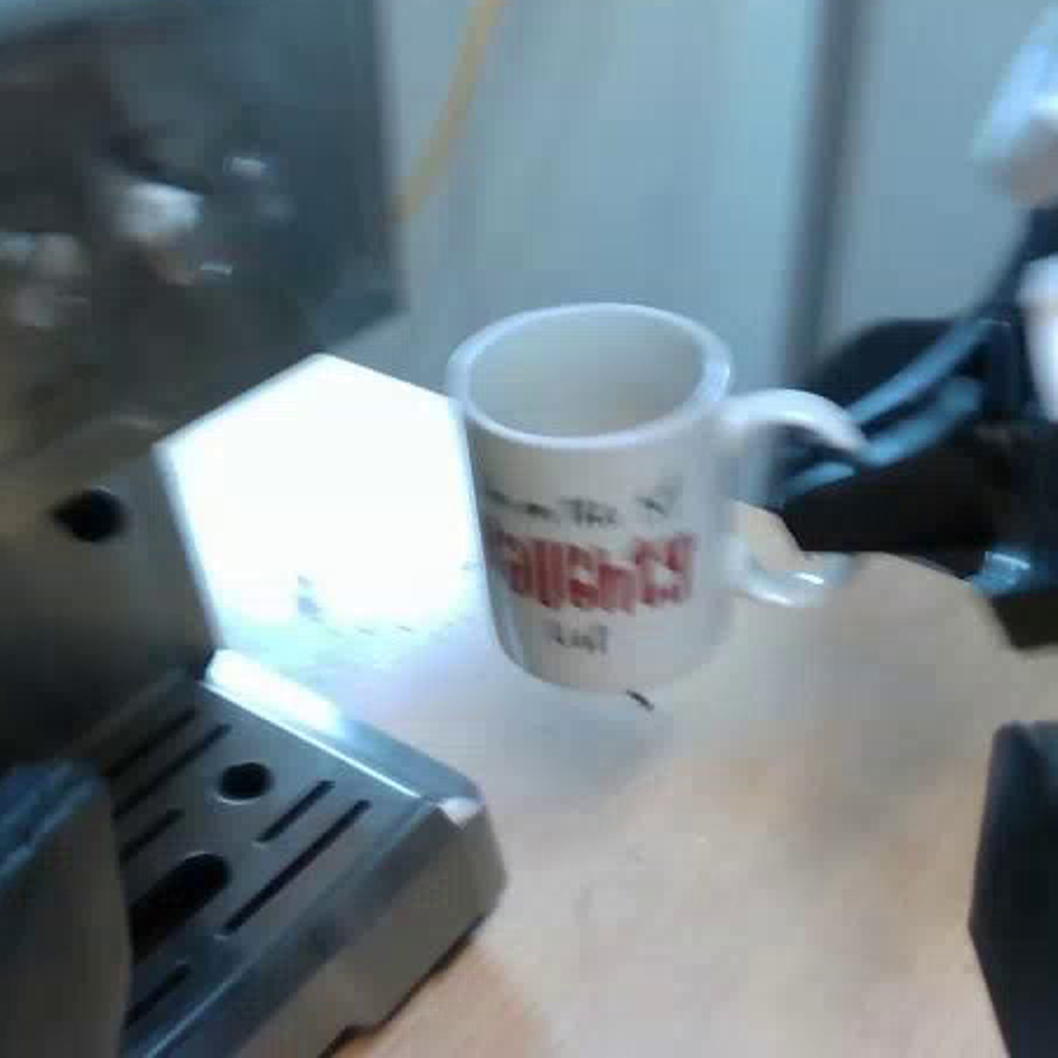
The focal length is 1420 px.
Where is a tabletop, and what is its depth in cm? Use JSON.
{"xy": [836, 824], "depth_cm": 53.3}
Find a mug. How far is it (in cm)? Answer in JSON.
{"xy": [592, 496], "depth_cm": 38.7}
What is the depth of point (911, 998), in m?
0.468
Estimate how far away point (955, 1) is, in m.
1.098
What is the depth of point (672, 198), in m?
1.366
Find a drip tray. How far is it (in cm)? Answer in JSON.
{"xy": [287, 810], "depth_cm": 45.5}
